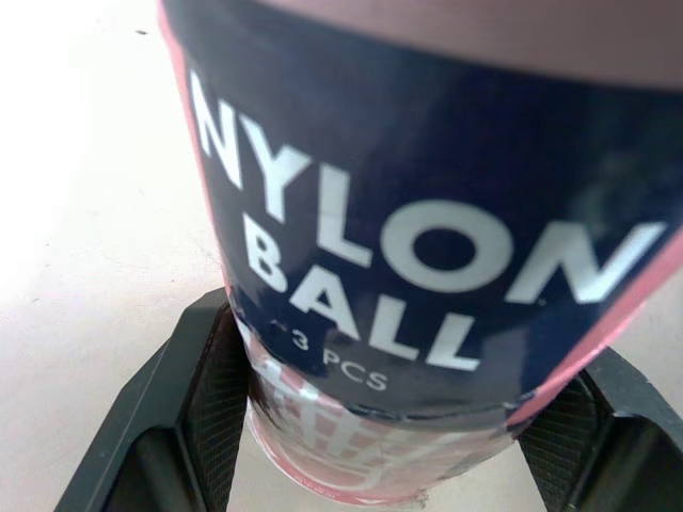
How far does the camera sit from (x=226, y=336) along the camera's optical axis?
71 millimetres

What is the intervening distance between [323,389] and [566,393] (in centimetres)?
3.8

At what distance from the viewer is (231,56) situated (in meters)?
0.040

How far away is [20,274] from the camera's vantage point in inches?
4.75

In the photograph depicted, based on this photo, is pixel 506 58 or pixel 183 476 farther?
pixel 183 476

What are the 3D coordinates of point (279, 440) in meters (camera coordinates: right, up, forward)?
(-0.012, -0.036, 0.080)

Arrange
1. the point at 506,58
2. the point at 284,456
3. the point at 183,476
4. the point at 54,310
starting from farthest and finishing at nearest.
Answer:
the point at 54,310 → the point at 284,456 → the point at 183,476 → the point at 506,58

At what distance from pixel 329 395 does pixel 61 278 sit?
0.101 meters

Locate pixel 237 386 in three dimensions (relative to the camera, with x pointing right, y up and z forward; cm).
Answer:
(-1.9, -2.4, 7.6)

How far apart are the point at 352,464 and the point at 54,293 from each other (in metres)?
0.099

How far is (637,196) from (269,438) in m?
0.075

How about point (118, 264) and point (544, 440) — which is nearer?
point (544, 440)

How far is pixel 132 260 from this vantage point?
12.4cm

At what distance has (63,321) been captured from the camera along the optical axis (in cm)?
11.6

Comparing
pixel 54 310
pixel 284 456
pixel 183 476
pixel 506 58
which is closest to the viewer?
pixel 506 58

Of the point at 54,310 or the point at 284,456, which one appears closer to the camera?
the point at 284,456

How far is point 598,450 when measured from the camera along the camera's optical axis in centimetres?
6.2

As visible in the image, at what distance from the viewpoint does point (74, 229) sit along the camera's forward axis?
0.416 feet

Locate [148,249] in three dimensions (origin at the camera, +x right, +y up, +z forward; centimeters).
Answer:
(-5.8, 0.2, 12.5)

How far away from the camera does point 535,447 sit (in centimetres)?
7.4

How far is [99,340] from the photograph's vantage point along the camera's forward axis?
0.114 meters

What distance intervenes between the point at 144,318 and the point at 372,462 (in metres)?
0.078

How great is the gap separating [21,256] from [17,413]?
4.5 cm
